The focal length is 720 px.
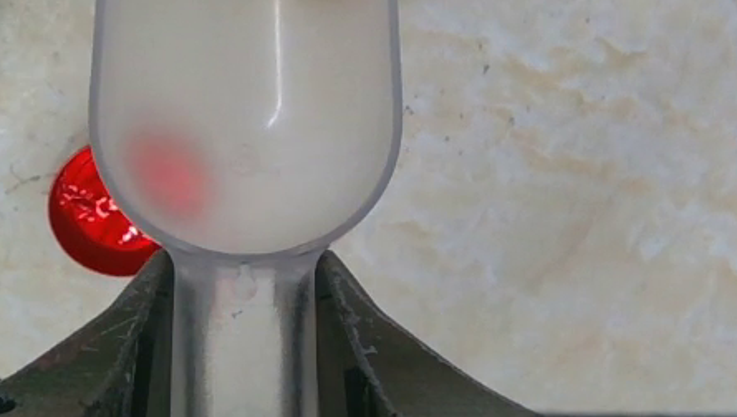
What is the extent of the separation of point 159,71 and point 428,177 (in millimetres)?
239

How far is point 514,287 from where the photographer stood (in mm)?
384

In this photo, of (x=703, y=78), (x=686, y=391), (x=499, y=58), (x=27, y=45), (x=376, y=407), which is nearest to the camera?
(x=376, y=407)

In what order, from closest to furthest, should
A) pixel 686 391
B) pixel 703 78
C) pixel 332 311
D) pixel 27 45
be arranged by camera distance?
pixel 332 311, pixel 27 45, pixel 703 78, pixel 686 391

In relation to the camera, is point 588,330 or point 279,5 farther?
point 588,330

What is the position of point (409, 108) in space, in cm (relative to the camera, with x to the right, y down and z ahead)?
(1.9, -4.7, 34.0)

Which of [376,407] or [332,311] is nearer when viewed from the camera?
[376,407]

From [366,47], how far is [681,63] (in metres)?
0.280

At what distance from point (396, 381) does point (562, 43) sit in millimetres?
296

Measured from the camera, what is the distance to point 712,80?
0.374m

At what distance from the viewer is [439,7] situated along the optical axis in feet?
1.079

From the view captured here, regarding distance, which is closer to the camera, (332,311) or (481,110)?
(332,311)

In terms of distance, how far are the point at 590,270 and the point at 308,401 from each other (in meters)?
0.293

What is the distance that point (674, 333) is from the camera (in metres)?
0.417

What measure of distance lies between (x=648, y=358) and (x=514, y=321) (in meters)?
0.084

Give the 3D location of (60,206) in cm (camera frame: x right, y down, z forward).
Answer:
(-13.8, -0.1, 30.7)

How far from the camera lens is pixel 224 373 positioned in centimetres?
12.1

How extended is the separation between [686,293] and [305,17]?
34.2 centimetres

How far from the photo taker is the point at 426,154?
13.76 inches

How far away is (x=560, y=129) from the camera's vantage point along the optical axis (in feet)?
1.189

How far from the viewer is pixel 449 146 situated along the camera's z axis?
13.83 inches

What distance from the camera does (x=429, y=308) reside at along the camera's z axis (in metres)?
0.376

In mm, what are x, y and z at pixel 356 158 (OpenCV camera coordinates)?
(-2, -9, 133)
